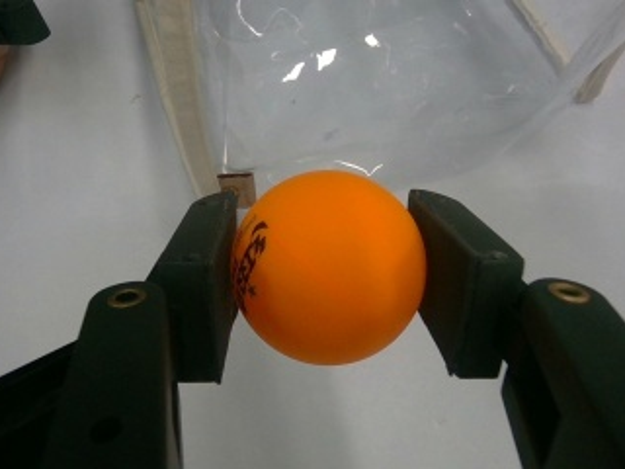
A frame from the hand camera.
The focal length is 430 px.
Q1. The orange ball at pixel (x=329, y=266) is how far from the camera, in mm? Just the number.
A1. 83

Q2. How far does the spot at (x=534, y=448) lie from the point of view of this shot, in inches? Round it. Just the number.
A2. 3

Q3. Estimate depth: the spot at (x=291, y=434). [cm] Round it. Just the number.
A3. 22

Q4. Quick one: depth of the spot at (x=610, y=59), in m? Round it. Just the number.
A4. 0.26

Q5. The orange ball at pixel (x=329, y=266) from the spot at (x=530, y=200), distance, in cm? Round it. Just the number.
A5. 21

